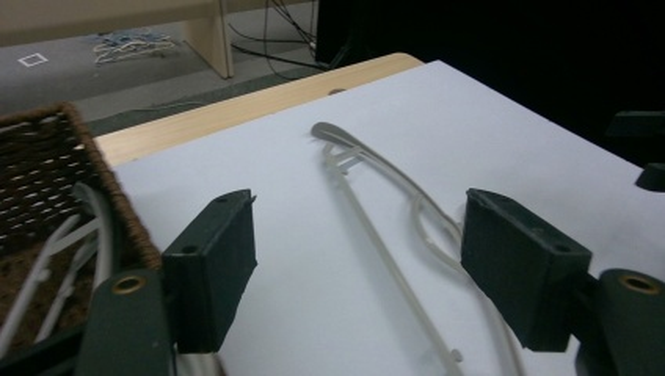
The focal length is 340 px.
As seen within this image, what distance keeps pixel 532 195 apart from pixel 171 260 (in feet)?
1.592

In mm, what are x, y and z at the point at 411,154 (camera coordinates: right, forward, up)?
(112, 483, 49)

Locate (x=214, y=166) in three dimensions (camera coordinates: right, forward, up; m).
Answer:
(-0.147, 0.424, 0.027)

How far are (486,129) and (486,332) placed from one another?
0.342m

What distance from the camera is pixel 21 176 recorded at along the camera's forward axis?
0.294 m

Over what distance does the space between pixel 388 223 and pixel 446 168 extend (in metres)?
0.138

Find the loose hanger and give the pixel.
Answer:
(378, 242)

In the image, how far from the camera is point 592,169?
1.639 feet

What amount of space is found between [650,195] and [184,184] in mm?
625

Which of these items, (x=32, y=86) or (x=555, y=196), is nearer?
(x=555, y=196)

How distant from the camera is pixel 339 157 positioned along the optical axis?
43.5cm

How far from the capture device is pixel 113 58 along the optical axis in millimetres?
1788

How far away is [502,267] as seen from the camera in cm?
8.5

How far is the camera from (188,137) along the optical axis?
49.1 centimetres

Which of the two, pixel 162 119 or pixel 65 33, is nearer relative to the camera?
pixel 162 119

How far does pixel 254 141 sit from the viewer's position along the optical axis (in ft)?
1.530

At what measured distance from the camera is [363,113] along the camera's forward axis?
54.0 centimetres

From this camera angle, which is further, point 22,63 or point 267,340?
point 22,63
